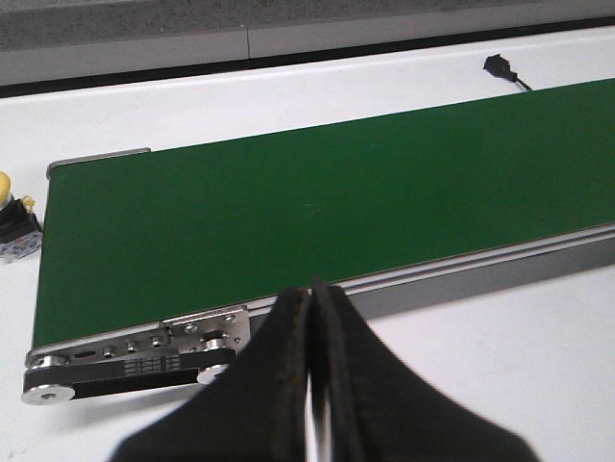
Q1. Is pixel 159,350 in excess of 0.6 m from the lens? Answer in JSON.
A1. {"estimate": false}

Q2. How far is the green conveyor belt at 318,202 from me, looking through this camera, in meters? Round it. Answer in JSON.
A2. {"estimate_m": 0.35}

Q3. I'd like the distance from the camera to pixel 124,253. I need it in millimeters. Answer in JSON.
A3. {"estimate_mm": 324}

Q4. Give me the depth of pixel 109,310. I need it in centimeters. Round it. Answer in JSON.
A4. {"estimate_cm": 30}

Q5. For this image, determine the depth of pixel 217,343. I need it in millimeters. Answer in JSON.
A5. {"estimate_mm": 313}

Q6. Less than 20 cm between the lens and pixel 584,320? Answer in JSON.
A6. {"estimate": false}

